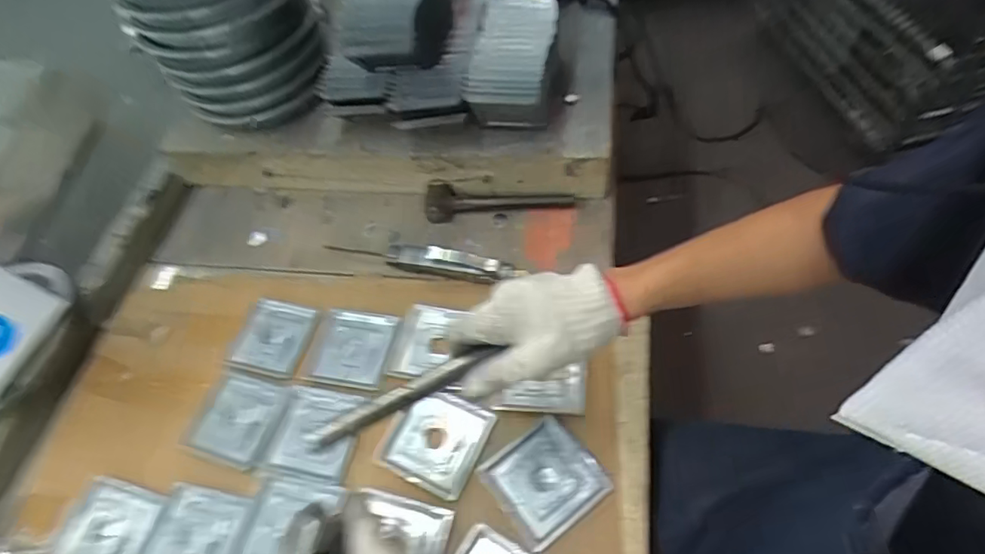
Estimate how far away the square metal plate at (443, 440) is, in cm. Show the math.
Opposite edges: (457, 397), (413, 484)
Physical span parallel to the image plane ≈ 9.7 cm
Apparent span = √((457 - 413)² + (484 - 397)²) = 97 px
Focal length ≈ 550 px
Distance from the camera = focal length · physical span / apparent span = 550 · 9.7 / 97 = 55.0 cm
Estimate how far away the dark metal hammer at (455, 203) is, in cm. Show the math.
Opposite edges: (423, 201), (576, 201)
Physical span parallel to the image plane ≈ 19.8 cm
Apparent span = 576 - 423 = 153 px
Distance from the camera = focal length · physical span / apparent span = 550 · 19.8 / 153 = 71.2 cm
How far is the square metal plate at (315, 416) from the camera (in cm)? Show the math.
Opposite edges: (327, 389), (303, 475)
Physical span parallel to the image plane ≈ 9.3 cm
Apparent span = √((327 - 303)² + (475 - 389)²) = 89 px
Distance from the camera = focal length · physical span / apparent span = 550 · 9.3 / 89 = 57.5 cm
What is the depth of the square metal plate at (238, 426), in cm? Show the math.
Opposite edges: (259, 379), (216, 459)
Physical span parallel to the image plane ≈ 9.9 cm
Apparent span = √((259 - 216)² + (459 - 379)²) = 91 px
Distance from the camera = focal length · physical span / apparent span = 550 · 9.9 / 91 = 59.8 cm
